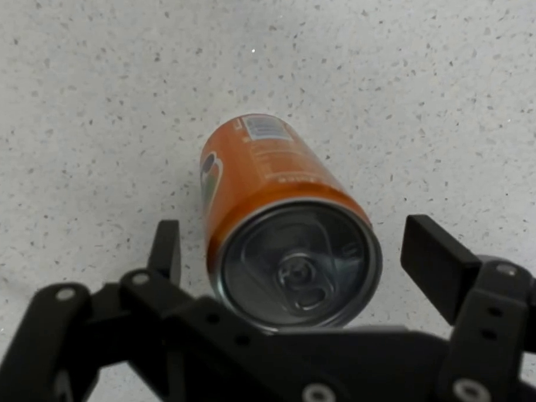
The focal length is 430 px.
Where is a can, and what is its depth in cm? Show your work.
Pixel: (292, 245)
Endpoints: (205, 227), (366, 215)
Size in pixels = sqrt((366 - 205)**2 + (227 - 215)**2) = 161 px
True size ~ 5.2 cm
Depth = focal length * true size / size in pixels = 430 * 5.2 / 161 = 13.9 cm
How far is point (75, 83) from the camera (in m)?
0.209
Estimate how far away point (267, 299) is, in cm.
14.2
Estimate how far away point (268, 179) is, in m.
0.138
